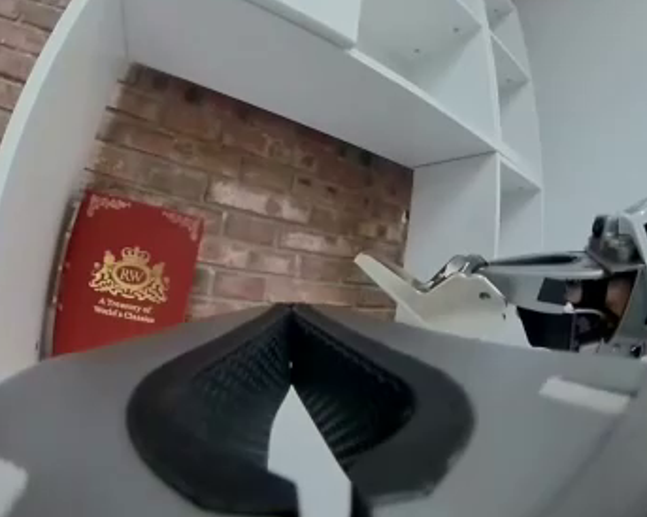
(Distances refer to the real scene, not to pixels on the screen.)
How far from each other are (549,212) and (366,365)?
3.567 feet

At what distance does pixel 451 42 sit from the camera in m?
0.56

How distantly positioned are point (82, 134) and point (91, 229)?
0.13 meters

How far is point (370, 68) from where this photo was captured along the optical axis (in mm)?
312

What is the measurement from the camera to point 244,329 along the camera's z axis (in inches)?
3.54

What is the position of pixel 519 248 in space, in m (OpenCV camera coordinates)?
(0.525, 0.000, 0.712)

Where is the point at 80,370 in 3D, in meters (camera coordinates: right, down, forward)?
(-0.055, 0.031, 0.055)

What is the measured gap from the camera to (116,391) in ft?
0.17

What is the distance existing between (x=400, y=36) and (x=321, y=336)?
77.6 cm

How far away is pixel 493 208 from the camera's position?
0.52 metres

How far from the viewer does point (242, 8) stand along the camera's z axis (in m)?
0.22

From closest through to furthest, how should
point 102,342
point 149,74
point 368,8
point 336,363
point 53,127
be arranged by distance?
point 336,363 → point 53,127 → point 102,342 → point 149,74 → point 368,8

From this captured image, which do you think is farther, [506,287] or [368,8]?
[368,8]

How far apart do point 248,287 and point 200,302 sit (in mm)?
99

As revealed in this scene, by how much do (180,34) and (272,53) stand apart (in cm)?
13.3

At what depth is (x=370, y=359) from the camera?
0.07m

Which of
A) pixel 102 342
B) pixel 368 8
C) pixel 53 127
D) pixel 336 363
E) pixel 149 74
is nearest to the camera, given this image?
pixel 336 363

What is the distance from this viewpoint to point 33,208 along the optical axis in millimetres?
203

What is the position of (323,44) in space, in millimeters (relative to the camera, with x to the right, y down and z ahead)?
(6, -251, 274)

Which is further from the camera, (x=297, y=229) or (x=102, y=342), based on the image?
(x=297, y=229)

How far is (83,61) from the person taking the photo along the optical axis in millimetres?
187

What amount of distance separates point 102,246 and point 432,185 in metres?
0.66

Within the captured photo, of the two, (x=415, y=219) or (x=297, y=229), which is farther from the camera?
(x=415, y=219)
